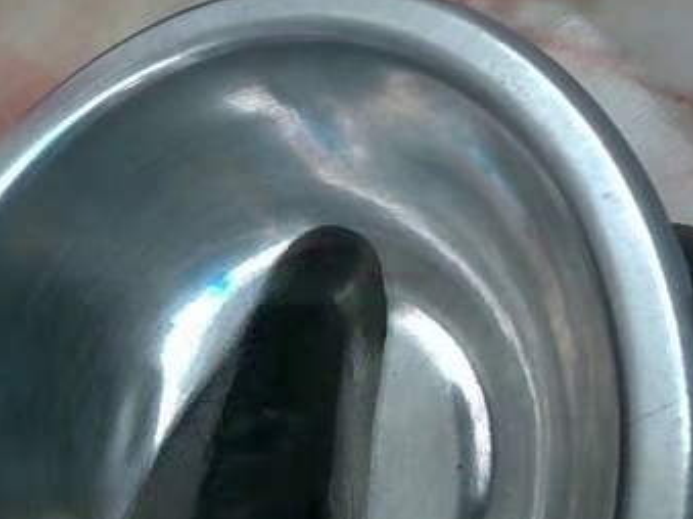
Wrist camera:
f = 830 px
Tell me how far into the scene point (x=187, y=374) sits, measured from the camera. Answer in mm. 145mm
Tell me how far into the scene point (x=608, y=148) sits, measured from the camera. Answer in mm. 83mm
Tell me how far into the scene point (x=440, y=113) sits, measured from the camera. Answer in mm. 106mm
Tell me how far into the scene point (x=440, y=54) sits, measured from the camera. Answer in mm. 99mm
Tell me how far into the scene point (x=675, y=432) sits, measured from the camera. Answer in mm. 67mm
Tell me how far into the scene point (x=170, y=215) sits, measured from the camera. Answer in mm. 139mm
